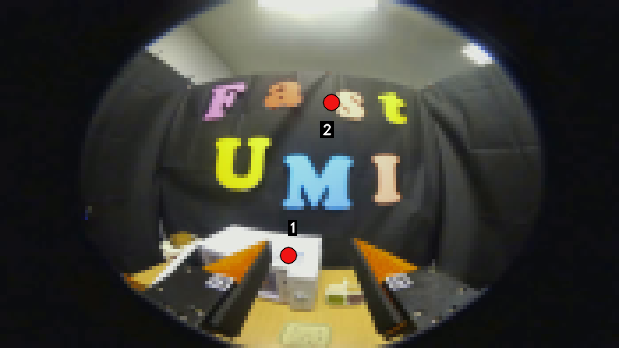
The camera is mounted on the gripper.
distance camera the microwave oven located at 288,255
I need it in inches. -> I'd say 16.0 in.
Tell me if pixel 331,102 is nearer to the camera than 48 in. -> Yes.
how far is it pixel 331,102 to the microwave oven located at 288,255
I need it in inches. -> It comes to 34.9 in.
